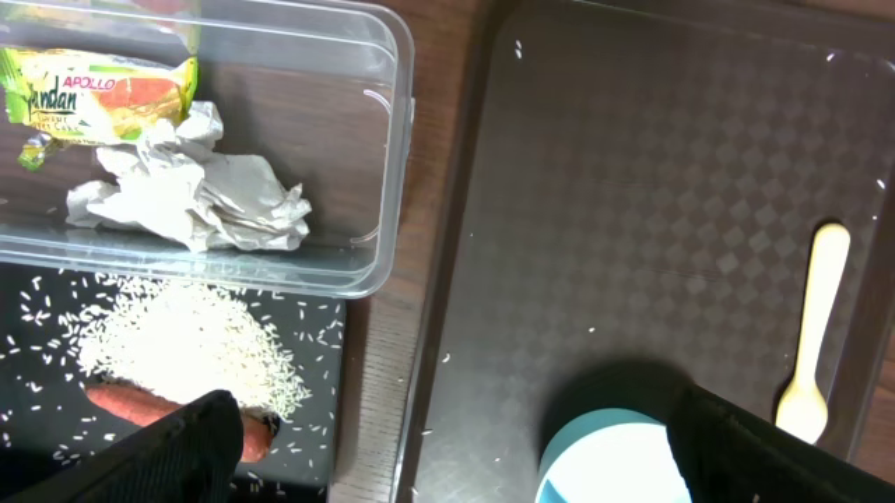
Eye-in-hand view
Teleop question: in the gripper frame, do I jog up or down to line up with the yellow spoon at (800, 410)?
Down.
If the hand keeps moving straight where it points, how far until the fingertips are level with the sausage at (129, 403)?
Approximately 16.0 cm.
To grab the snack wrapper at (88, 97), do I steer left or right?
Left.
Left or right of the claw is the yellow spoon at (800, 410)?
Right.
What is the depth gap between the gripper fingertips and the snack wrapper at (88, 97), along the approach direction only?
Approximately 22.0 cm.
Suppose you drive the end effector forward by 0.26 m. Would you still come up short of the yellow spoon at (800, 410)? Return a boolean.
False
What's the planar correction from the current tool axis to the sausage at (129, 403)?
22.1 cm left, then 15.7 cm down.
